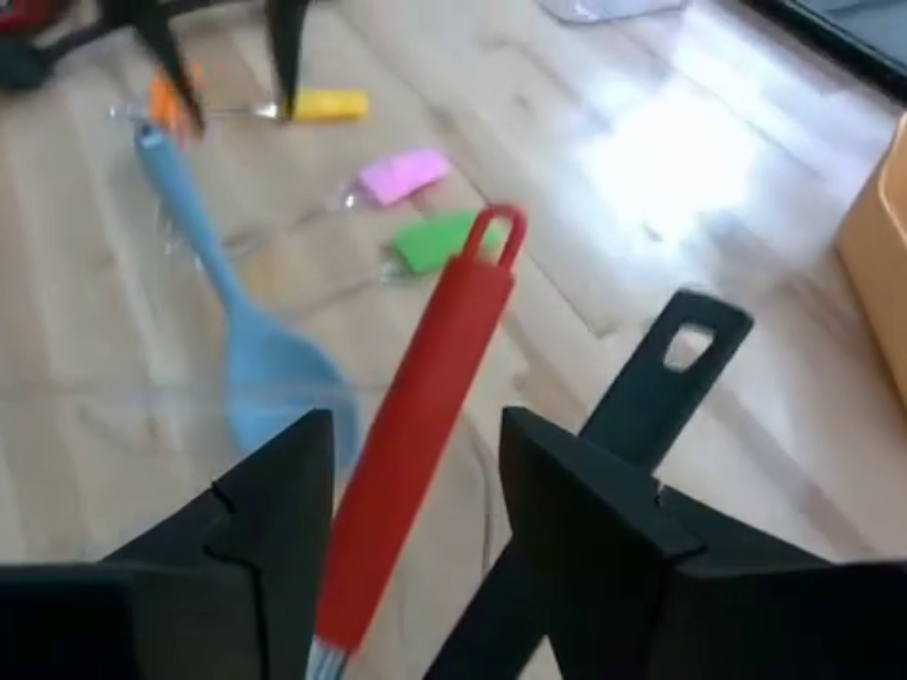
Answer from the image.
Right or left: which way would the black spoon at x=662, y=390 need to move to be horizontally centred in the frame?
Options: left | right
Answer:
left
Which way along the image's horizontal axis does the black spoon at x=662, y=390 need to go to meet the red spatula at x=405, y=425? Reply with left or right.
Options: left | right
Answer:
left
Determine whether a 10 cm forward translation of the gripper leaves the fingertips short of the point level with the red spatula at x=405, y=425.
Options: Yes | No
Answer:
No
